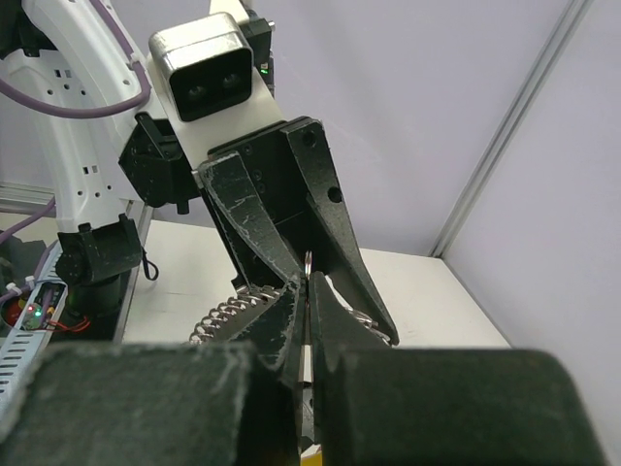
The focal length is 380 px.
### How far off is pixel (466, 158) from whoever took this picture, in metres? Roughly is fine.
Pixel (466, 158) sits about 0.89 m away.

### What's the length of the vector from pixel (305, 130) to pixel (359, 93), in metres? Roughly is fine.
I get 0.61 m.

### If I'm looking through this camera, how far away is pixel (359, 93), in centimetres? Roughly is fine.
Maybe 75 cm.

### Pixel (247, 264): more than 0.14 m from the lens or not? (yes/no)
Yes.

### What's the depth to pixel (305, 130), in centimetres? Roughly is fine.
20 cm from the camera.

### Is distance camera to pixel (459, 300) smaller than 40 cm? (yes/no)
No.

